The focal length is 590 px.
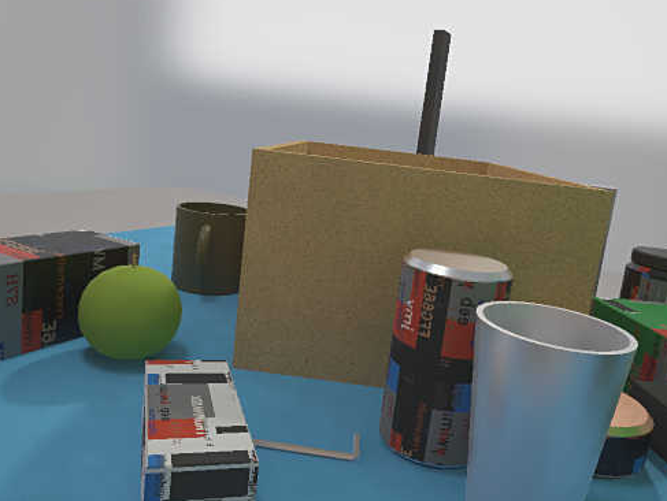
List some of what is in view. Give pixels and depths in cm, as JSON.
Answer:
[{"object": "mug", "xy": [219, 251], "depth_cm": 62.9}, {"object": "hex key", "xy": [314, 451], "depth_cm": 35.5}, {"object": "can", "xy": [436, 353], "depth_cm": 34.2}]

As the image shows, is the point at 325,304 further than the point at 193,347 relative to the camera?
No

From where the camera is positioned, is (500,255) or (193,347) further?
(193,347)

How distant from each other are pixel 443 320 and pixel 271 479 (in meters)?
0.128

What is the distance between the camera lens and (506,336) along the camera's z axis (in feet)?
0.891

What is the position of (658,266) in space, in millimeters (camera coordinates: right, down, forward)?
(333, 16, 616)

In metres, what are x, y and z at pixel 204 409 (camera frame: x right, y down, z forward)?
(-0.067, 0.083, 0.311)

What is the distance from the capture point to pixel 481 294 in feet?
1.095

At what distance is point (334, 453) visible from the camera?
35.4cm

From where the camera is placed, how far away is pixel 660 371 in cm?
47.0

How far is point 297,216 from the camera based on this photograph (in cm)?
43.8

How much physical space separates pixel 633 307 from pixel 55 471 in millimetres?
485

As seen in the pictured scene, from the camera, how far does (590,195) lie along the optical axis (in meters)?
0.426

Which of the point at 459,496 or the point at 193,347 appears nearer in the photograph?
the point at 459,496

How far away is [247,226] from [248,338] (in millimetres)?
87

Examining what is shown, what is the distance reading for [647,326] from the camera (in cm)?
49.0

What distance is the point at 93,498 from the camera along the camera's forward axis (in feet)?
0.964

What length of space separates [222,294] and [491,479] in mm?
407
